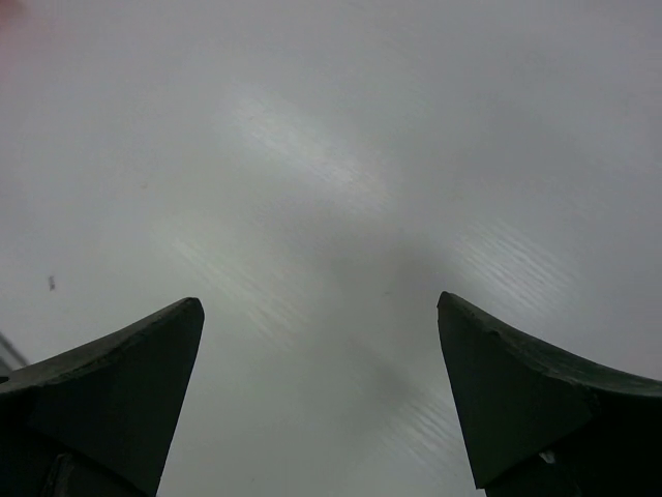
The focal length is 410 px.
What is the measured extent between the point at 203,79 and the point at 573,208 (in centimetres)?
28.2

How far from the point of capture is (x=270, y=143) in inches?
11.93

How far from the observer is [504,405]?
91mm

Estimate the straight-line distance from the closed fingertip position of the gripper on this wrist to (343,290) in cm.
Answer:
13.9

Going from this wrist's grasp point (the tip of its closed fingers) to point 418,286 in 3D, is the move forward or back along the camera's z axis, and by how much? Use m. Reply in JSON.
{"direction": "forward", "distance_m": 0.126}

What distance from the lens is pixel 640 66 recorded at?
0.246m

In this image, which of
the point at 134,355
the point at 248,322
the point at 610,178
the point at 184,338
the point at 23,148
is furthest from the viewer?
the point at 23,148

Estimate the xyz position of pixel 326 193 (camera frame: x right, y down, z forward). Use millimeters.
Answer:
(-5, -42, 292)

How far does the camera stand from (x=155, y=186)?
32.6 cm

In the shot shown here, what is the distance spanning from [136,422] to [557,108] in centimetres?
28.1

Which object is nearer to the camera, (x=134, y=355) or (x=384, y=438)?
(x=134, y=355)

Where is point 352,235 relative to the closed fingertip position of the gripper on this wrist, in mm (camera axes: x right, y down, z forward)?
(19, -30, 138)

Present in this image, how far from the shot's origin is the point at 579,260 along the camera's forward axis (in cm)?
25.2

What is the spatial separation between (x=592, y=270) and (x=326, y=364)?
0.183 metres

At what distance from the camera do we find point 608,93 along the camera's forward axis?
0.250 meters

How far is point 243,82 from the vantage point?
309mm

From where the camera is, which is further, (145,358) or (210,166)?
(210,166)

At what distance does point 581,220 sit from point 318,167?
176 mm

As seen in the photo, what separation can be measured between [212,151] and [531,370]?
288mm

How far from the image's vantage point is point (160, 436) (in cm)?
11.3

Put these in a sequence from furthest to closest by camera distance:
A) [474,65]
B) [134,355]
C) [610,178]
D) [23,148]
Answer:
[23,148] → [474,65] → [610,178] → [134,355]

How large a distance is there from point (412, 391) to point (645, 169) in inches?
7.90

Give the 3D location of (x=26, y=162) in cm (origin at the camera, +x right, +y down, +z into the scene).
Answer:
(-27.2, -7.9, 35.9)

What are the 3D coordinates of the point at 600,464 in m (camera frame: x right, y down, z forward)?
(0.040, 0.032, 0.061)

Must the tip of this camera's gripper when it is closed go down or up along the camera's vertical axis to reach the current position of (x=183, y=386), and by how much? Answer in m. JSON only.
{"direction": "down", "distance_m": 0.024}

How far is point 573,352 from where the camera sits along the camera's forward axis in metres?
0.252

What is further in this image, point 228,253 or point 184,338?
point 228,253
